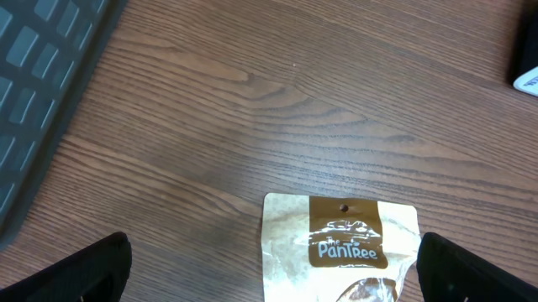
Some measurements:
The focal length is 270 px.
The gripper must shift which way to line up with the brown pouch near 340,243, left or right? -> right
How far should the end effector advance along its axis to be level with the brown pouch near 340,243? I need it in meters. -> 0.114
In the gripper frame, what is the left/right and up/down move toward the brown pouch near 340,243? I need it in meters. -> 0.065 right and 0.111 down
